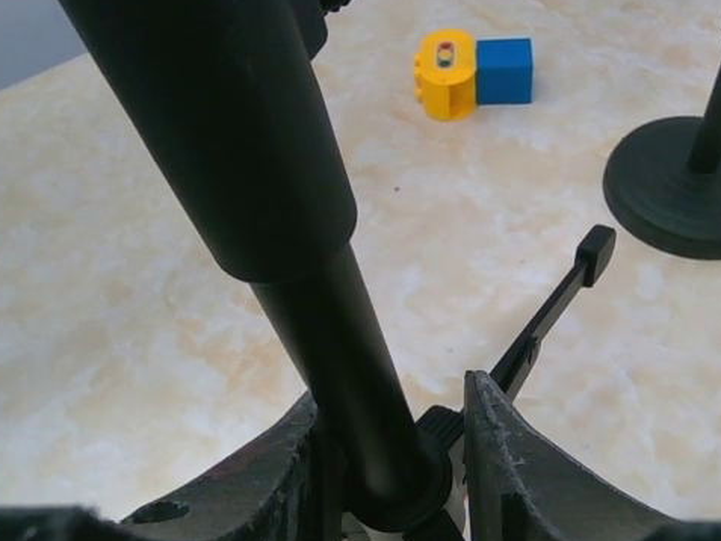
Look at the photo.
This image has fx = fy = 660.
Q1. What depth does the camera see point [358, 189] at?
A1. 43.0 centimetres.

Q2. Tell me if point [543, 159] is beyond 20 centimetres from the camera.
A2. Yes.

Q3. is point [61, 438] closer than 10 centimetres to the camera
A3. No.

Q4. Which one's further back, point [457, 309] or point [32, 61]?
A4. Point [32, 61].

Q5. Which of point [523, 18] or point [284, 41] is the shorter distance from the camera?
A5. Point [284, 41].

